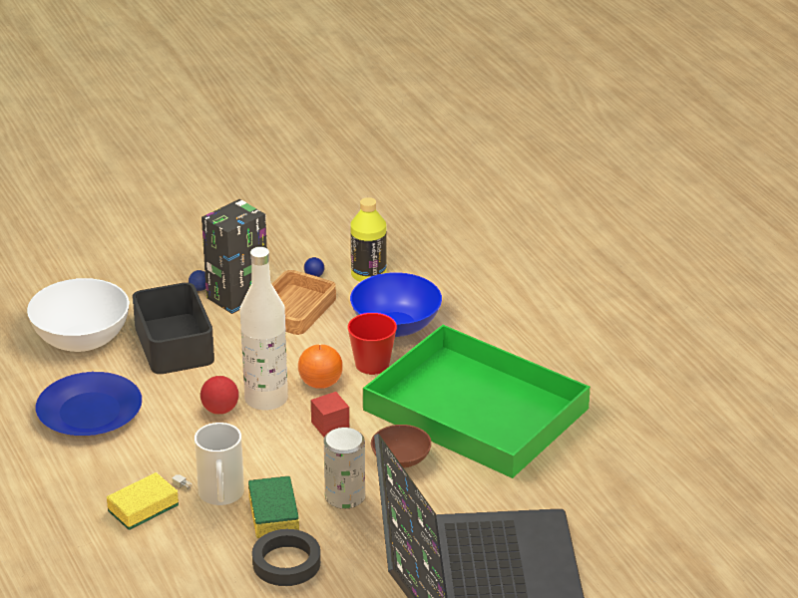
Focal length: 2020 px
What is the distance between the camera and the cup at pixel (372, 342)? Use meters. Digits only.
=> 3.52
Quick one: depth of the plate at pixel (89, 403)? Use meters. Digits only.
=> 3.50
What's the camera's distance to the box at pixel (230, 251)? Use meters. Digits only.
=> 3.65
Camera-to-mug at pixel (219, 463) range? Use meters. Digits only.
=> 3.21
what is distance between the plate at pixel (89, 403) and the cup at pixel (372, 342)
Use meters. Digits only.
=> 0.50
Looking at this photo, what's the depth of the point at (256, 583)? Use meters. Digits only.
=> 3.12
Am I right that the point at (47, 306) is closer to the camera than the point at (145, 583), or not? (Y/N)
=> N
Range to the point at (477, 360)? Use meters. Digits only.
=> 3.60
